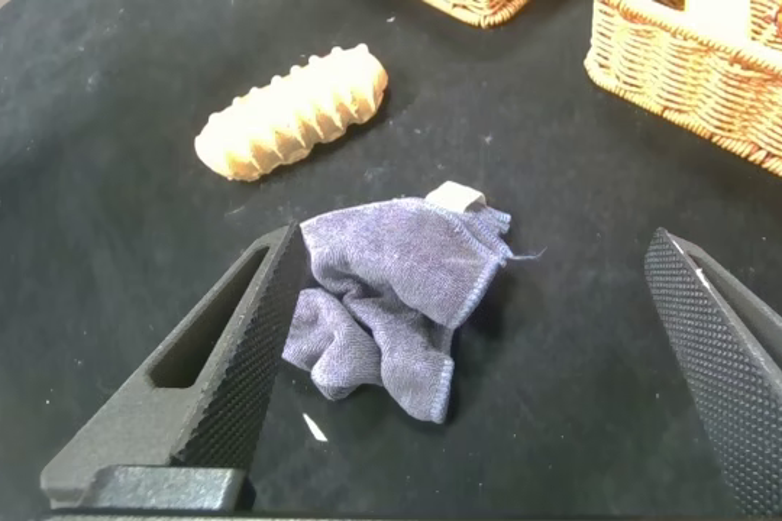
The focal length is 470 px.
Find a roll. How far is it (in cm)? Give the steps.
Pixel: (293, 112)
Opposite edges: (204, 164), (382, 64)
Size in the image = √((382 - 204)² + (164 - 64)²) = 204 px
Physical size ≈ 14.5 cm
Distance from the camera = focal length × physical size / size in the image = 470 × 14.5 / 204 = 33.4 cm
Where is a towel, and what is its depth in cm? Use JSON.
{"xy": [393, 313], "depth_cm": 24.4}
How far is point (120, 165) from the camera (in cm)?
39.8
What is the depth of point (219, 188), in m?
0.36
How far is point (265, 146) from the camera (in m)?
0.33
